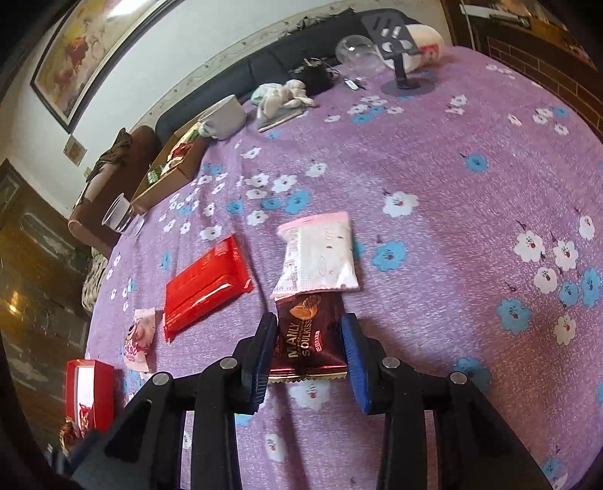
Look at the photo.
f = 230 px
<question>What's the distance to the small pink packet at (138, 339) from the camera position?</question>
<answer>Roughly 18.0 centimetres from the viewpoint.</answer>
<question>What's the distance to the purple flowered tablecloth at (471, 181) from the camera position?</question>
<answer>Roughly 13.7 centimetres from the viewpoint.</answer>
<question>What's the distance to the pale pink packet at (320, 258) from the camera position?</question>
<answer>Roughly 14.8 centimetres from the viewpoint.</answer>
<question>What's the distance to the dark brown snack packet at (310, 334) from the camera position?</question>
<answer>Roughly 11.5 centimetres from the viewpoint.</answer>
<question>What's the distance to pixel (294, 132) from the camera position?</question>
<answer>Roughly 27.4 centimetres from the viewpoint.</answer>
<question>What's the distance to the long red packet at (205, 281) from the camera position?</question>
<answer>Roughly 17.9 centimetres from the viewpoint.</answer>
